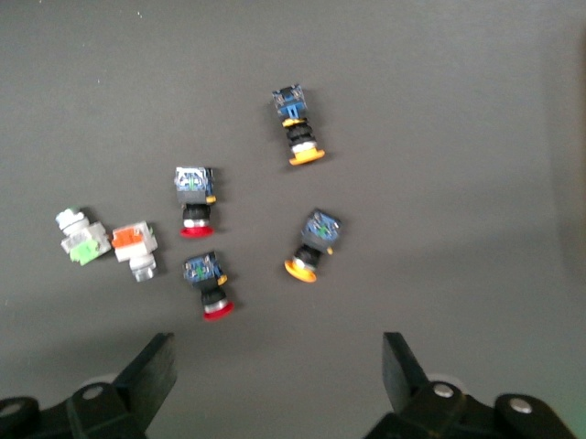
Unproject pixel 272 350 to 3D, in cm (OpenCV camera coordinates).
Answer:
(-3.0, 16.6, 45.2)

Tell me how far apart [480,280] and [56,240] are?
0.516m

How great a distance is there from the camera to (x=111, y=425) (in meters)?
0.085

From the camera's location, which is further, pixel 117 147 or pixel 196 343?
pixel 196 343

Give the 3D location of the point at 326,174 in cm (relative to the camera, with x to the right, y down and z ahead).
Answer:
(3.5, -5.3, 40.2)

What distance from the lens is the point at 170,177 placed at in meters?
0.407

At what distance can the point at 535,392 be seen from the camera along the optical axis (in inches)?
17.93

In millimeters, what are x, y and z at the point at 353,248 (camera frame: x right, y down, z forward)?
(69, 33, 420)

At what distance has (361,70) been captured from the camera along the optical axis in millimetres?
377

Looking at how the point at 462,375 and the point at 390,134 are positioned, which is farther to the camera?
the point at 462,375

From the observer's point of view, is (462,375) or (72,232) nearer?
(72,232)

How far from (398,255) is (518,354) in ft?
0.678

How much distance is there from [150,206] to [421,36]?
1.157 ft

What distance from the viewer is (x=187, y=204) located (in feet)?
1.281

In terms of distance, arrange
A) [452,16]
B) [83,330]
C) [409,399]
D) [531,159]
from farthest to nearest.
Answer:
1. [83,330]
2. [531,159]
3. [452,16]
4. [409,399]

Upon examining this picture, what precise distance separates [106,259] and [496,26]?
50.9cm

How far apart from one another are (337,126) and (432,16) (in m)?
0.147

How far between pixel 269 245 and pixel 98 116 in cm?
24.2

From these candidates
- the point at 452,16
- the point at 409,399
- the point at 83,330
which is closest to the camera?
the point at 409,399

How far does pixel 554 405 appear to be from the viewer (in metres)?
0.459

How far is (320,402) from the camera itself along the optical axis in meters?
0.467

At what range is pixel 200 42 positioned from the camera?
37.4 cm

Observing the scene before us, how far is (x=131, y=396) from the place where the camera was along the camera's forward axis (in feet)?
0.374
